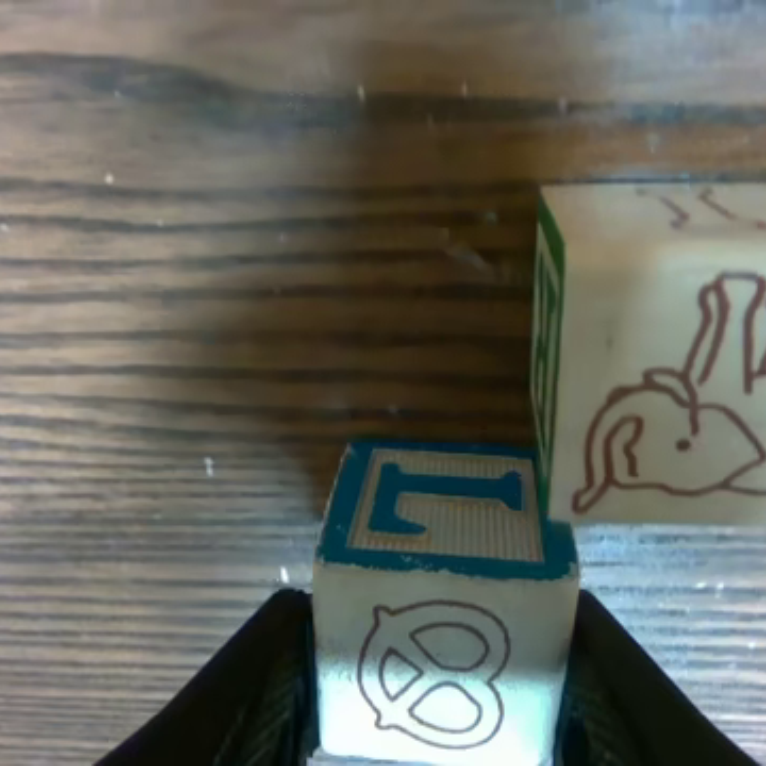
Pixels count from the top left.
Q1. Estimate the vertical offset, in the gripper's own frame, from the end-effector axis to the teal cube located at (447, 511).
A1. 0.8 inches up.

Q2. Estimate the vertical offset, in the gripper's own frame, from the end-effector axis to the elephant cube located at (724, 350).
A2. 1.9 inches up.

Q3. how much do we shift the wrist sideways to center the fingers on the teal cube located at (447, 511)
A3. 0.2 inches right.

